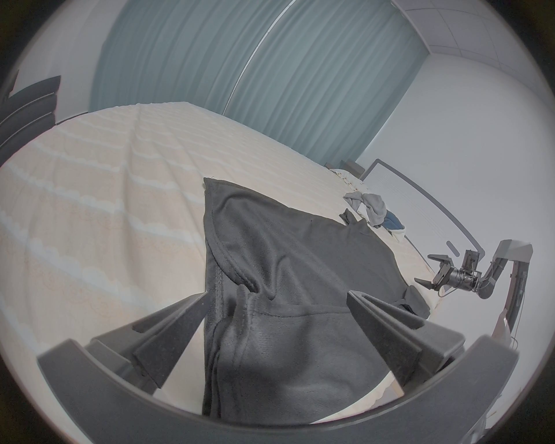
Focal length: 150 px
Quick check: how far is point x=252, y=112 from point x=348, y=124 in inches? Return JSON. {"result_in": 44.2}
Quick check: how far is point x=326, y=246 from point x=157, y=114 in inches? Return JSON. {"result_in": 26.9}
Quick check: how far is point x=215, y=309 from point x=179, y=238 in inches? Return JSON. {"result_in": 3.3}
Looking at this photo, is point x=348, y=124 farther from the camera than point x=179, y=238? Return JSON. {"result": true}
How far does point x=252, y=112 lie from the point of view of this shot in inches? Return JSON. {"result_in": 48.4}
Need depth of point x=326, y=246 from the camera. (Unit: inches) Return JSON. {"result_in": 10.4}
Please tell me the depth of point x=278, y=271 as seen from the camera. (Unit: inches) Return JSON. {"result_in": 6.6}
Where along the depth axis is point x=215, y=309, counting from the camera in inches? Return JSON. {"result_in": 4.3}
